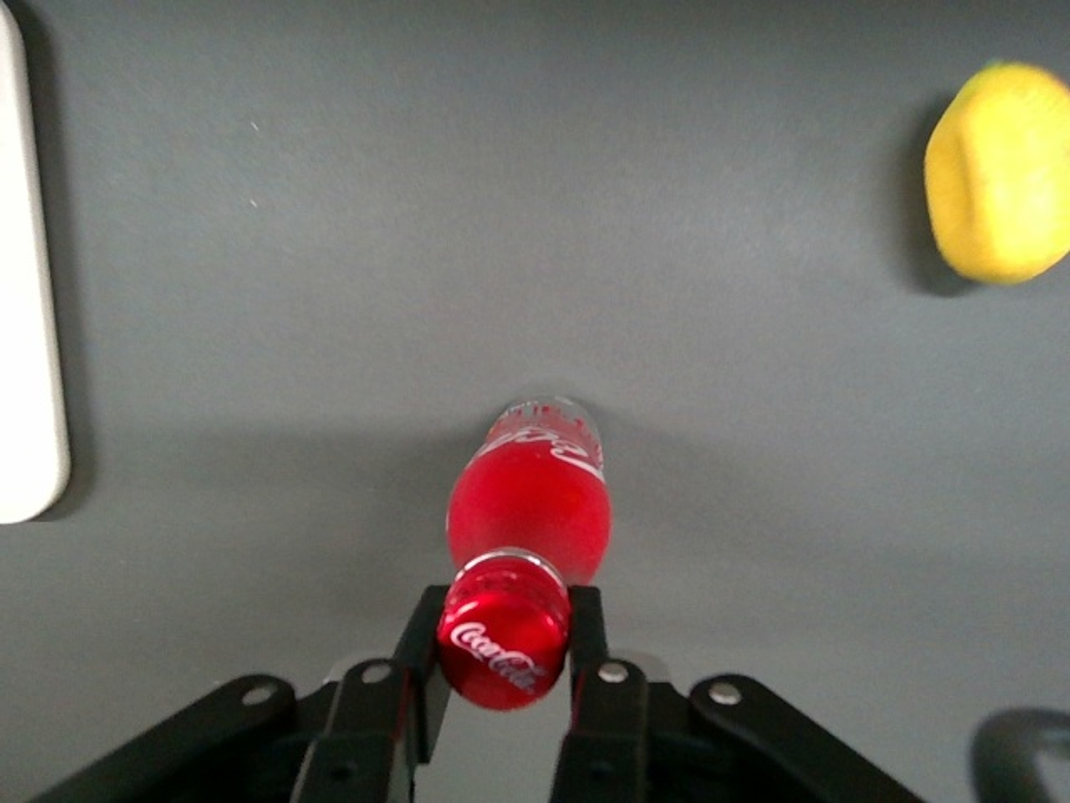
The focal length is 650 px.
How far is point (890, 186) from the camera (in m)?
0.292
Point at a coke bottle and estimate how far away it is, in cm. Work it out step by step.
Location: (529, 502)
Endpoints: (450, 547), (601, 558)
Size in the image = √((601 − 450)² + (558 − 547)²) = 151 px
Physical size ≈ 4.4 cm
Distance from the camera = focal length × physical size ÷ size in the image = 650 × 4.4 ÷ 151 = 18.9 cm
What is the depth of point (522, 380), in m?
0.314
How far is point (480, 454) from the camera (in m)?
0.210
